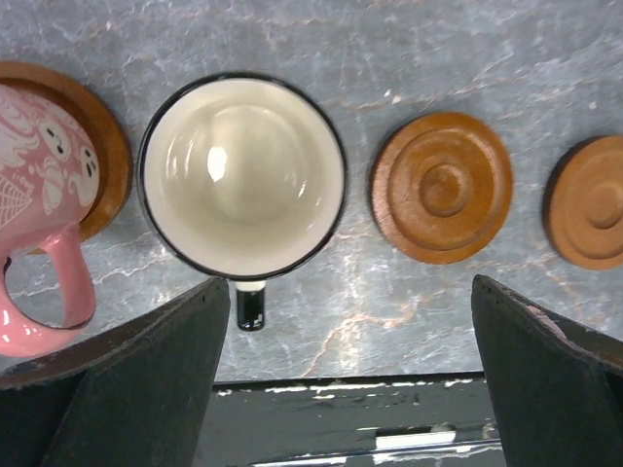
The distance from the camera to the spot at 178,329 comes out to 110 millimeters.
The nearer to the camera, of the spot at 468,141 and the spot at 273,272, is the spot at 273,272.
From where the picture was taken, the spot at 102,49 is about 259 millimeters away.
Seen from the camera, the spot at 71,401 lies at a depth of 70 millimeters.
